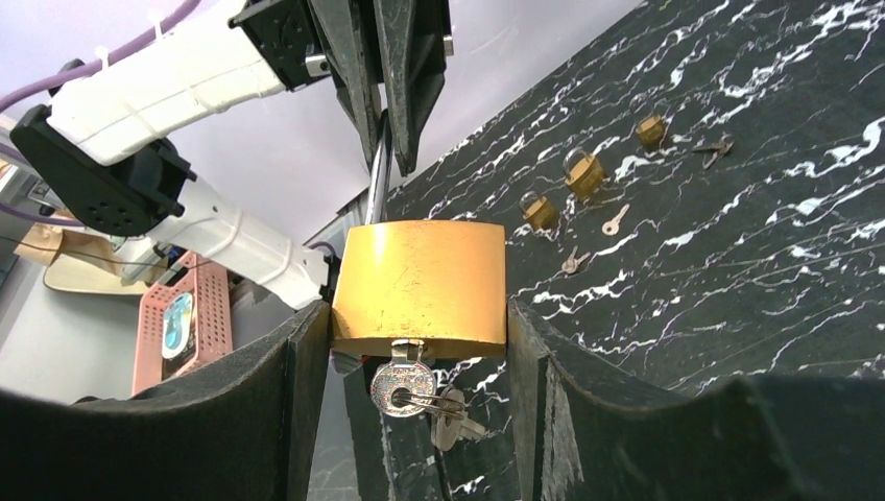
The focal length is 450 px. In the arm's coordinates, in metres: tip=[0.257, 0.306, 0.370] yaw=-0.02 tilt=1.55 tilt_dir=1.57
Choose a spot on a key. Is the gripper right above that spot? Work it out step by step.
Key: pixel (395, 388)
Spot straight below the gripper: (419, 308)
Gap right in the image ~ -0.004 m
Gap up in the image ~ -0.028 m
Image right, in the arm's axes = (cos(yaw), sin(yaw)) = (cos(-0.02), sin(-0.02)) = (1.000, -0.020)
Image up, in the arm's axes = (-sin(yaw), cos(yaw)) = (0.020, 1.000)
Move = gap right * image right + gap up * image up = -0.004 * (1.000, -0.020) + (-0.028) * (0.020, 1.000) = (-0.005, -0.028) m
New position = tip + move = (0.257, 0.306) + (-0.005, -0.028) = (0.252, 0.278) m
Length of the move = sqrt((-0.005)**2 + (-0.028)**2) = 0.028 m
Lined up (within 0.02 m)? 0.028 >= 0.02, so no
